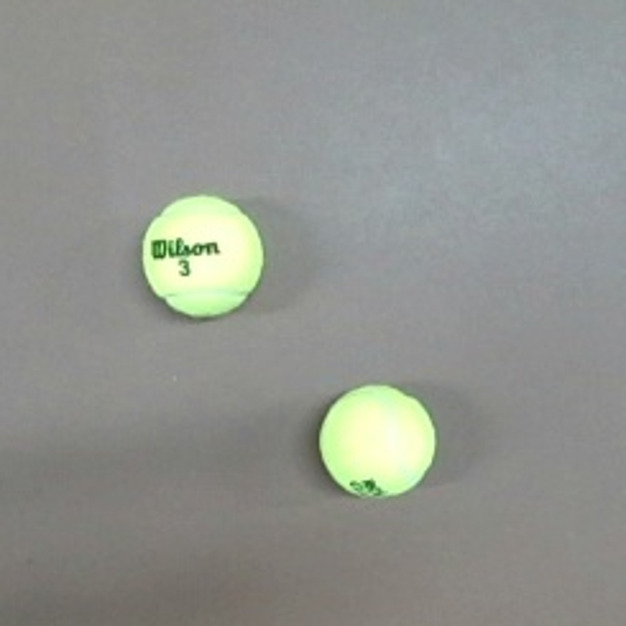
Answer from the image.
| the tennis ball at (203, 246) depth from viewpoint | 54.1 centimeters |
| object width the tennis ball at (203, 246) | 6.5 centimeters |
